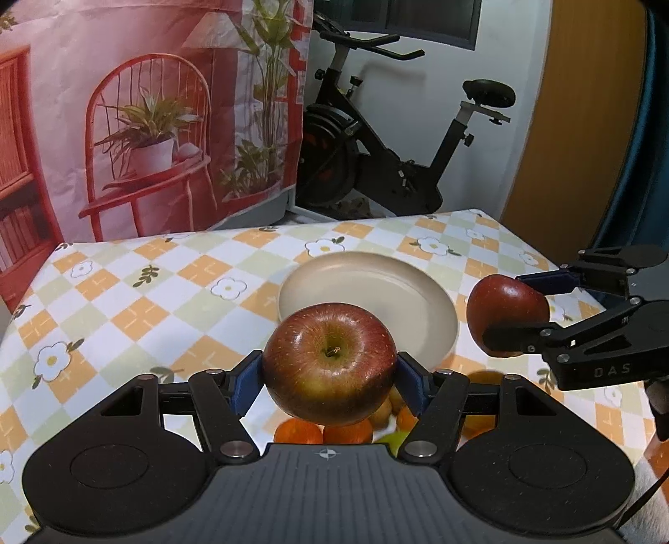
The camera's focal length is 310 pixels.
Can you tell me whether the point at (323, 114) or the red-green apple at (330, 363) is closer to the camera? The red-green apple at (330, 363).
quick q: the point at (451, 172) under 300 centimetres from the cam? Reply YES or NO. YES.
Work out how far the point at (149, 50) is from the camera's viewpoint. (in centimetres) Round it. 51 centimetres.
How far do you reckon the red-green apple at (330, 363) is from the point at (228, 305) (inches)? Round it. 10 inches.
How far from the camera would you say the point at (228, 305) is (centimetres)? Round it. 34 centimetres.
